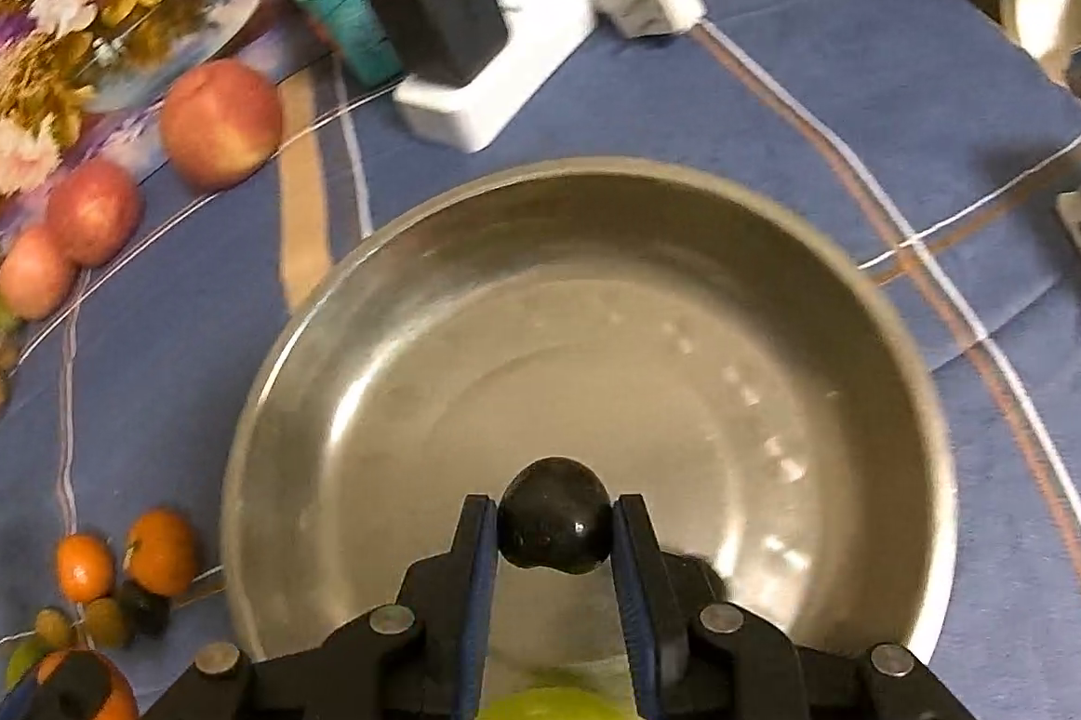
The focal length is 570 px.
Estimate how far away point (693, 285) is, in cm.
19.6
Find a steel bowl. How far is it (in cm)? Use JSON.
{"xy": [736, 284], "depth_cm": 18.8}
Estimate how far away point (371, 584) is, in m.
0.18
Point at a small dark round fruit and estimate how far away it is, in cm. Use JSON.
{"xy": [554, 528], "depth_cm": 11.5}
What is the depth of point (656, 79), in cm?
24.9
